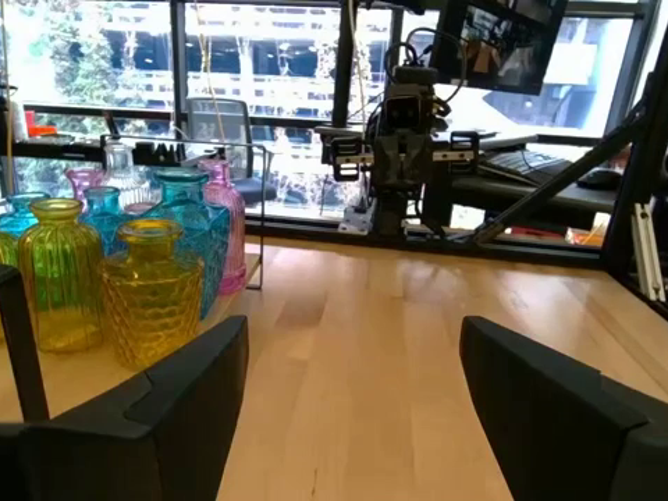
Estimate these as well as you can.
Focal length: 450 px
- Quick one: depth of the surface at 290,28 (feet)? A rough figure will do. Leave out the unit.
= 10
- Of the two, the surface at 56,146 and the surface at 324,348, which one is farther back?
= surface at 56,146
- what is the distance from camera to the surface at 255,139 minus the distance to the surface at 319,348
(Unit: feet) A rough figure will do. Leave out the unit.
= 9
